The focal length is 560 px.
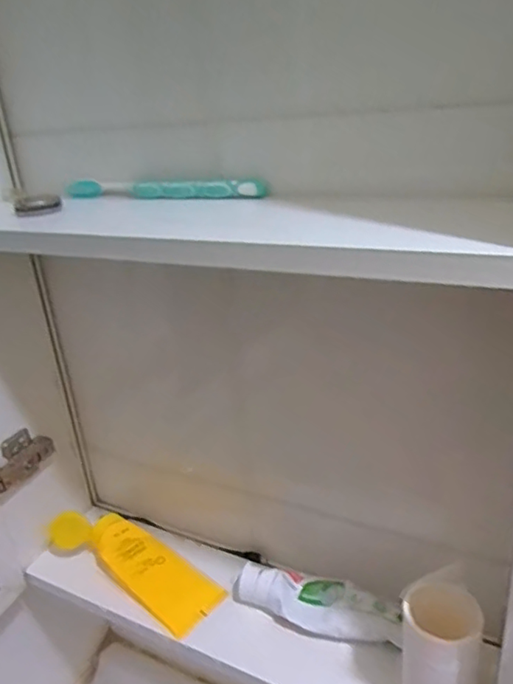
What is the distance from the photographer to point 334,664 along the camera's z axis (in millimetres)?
471

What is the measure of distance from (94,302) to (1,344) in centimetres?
10.9

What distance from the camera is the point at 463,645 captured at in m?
0.36

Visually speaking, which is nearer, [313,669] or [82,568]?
[313,669]

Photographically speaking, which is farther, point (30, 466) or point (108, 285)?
point (108, 285)

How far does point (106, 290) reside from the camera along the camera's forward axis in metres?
0.63

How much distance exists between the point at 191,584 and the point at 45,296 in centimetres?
32.2

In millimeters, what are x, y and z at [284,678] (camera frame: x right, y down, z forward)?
(23, 277, 471)

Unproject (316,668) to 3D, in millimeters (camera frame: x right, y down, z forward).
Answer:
(49, 269, 472)

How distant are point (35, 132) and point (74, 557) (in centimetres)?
44.3

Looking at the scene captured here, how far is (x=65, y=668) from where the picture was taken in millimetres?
737

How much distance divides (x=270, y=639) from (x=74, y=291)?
0.39 metres

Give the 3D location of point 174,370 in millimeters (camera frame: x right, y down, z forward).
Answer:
(-104, 36, 711)

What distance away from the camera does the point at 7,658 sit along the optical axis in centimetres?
65.8

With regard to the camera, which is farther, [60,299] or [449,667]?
[60,299]

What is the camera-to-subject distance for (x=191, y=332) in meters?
0.71

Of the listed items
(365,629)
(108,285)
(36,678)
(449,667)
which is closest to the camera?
(449,667)

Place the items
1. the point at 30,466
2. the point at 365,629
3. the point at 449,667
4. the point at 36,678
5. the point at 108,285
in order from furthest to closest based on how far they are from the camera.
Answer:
the point at 36,678 → the point at 108,285 → the point at 30,466 → the point at 365,629 → the point at 449,667

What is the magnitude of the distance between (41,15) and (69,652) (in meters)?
0.74

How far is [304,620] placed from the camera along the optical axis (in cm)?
48.6

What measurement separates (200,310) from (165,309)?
0.04 m

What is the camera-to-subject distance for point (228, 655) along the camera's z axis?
0.49m

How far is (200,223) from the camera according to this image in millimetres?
436
